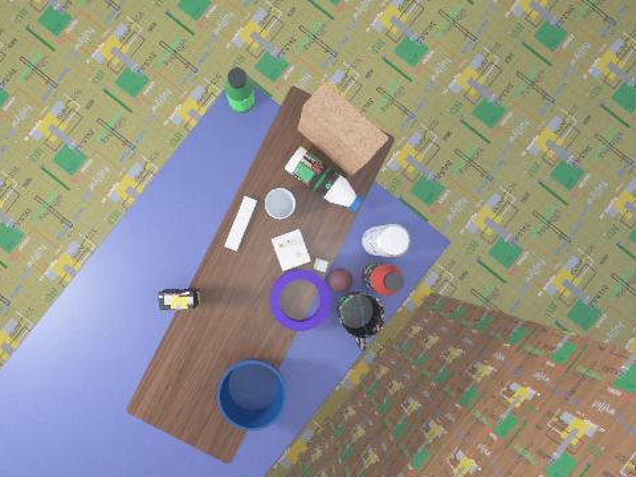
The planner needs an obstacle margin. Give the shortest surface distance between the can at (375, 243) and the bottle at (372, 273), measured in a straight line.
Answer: 1.3 cm
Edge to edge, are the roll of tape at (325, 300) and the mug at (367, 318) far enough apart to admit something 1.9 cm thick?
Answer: No
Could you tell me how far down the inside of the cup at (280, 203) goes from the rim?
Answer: 3.6 cm
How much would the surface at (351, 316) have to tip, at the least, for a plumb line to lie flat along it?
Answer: 90°
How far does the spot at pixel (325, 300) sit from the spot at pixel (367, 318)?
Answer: 9.0 cm
